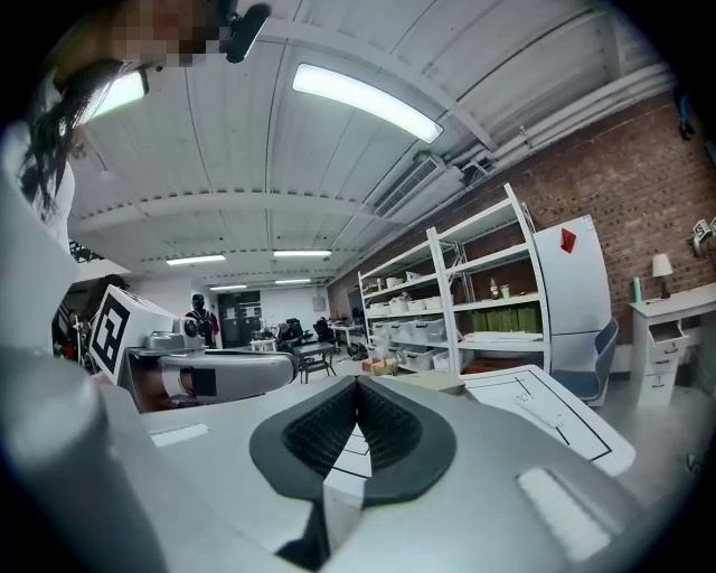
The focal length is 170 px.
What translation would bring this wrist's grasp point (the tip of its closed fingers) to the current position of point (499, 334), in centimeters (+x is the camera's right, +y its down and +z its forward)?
(143.3, 39.5, 126.8)

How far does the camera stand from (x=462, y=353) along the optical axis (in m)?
1.926

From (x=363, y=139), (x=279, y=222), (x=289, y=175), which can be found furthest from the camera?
(x=279, y=222)

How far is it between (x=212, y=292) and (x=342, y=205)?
583.1 cm

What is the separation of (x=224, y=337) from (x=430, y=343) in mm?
6783

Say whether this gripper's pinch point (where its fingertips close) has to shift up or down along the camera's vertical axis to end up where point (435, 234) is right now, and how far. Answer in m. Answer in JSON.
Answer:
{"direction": "up", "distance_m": 0.714}

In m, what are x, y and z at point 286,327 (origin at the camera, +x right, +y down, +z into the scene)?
(-1.887, 1.020, 4.302)

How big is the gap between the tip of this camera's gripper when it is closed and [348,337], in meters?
4.529

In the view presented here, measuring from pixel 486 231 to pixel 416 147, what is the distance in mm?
1314

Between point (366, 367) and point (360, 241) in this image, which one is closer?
point (366, 367)

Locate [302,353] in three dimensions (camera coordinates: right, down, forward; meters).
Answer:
(-0.816, 0.953, 2.381)

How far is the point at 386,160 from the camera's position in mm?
1786

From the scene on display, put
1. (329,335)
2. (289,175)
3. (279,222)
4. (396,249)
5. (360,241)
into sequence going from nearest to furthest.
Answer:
1. (289,175)
2. (279,222)
3. (396,249)
4. (360,241)
5. (329,335)

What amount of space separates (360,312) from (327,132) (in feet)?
13.252

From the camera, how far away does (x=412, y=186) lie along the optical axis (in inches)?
77.20

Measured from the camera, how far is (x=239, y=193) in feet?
5.946

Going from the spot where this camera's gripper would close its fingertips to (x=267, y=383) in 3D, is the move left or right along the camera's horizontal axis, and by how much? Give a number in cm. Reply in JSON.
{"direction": "left", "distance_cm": 6.3}

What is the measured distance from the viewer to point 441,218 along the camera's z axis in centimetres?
241.5

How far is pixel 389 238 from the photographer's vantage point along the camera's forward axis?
11.387 feet

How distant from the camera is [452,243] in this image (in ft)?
7.159

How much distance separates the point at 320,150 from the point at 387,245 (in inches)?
97.65

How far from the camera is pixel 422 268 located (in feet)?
9.438

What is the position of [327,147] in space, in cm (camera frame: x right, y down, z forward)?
(-32.3, -153.5, 149.5)

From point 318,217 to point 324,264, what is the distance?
2805mm

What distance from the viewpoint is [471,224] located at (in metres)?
1.506

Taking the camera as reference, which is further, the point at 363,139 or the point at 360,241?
the point at 360,241

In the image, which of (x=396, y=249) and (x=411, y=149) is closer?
(x=411, y=149)
